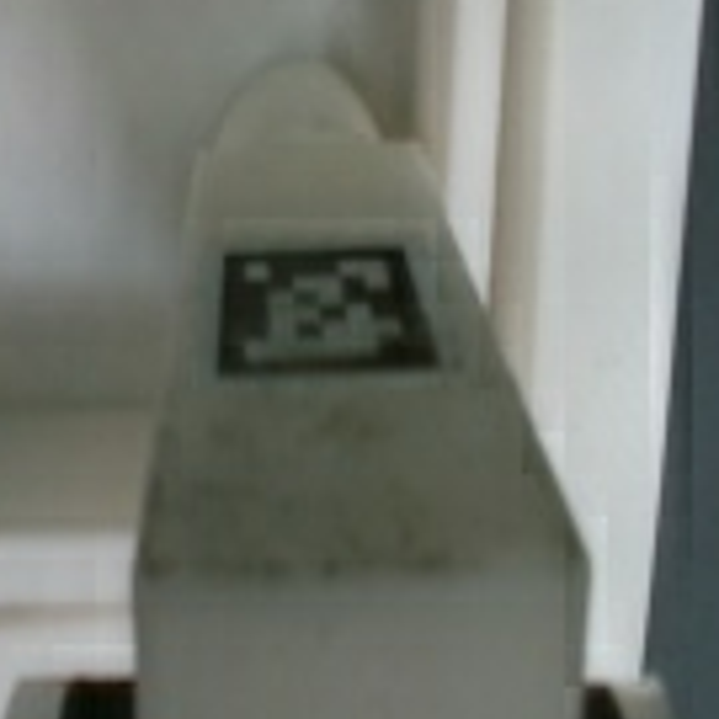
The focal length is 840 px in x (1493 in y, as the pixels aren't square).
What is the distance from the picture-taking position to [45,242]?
0.456ft

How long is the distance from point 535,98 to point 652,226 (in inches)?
0.81

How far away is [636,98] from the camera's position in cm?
12.1

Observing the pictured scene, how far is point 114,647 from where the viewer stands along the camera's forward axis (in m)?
0.128

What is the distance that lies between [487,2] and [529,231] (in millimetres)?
20

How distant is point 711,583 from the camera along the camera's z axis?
6.85 inches

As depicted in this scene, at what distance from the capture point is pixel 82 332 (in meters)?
0.143

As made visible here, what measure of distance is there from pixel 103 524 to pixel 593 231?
77 millimetres

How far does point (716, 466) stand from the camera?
168 millimetres

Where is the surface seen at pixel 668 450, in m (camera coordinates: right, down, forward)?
(0.058, 0.009, 0.166)

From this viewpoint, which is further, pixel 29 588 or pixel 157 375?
pixel 157 375

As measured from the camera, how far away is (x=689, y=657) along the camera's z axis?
0.581 ft

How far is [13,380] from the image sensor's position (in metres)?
0.143

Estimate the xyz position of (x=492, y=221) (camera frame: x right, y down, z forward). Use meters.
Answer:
(0.019, -0.011, 0.122)

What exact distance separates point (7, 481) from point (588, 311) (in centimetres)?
9.1

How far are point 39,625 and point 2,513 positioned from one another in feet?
0.038

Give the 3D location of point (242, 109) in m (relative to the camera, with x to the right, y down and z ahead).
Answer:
(-0.019, -0.023, 0.136)

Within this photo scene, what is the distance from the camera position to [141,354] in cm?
14.6

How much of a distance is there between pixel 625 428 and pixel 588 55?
3.3 centimetres
